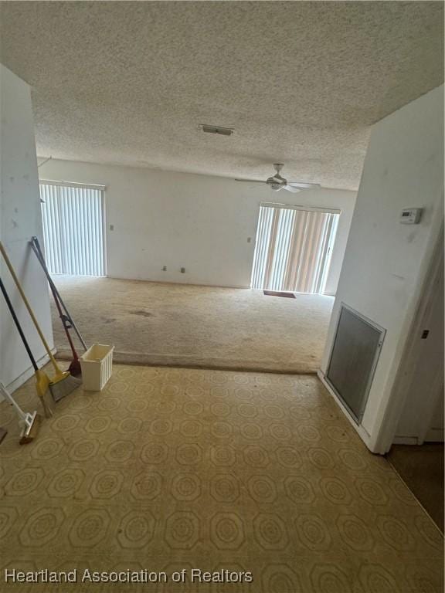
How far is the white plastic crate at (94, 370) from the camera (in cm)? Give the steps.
Opposite edges: (97, 343), (97, 392)
Physical size ≈ 40.2 cm
Apparent size = 392 − 343 = 49 px
Focal length ≈ 250 px
Depth = focal length × physical size ÷ apparent size = 250 × 40.2 ÷ 49 = 205.1 cm
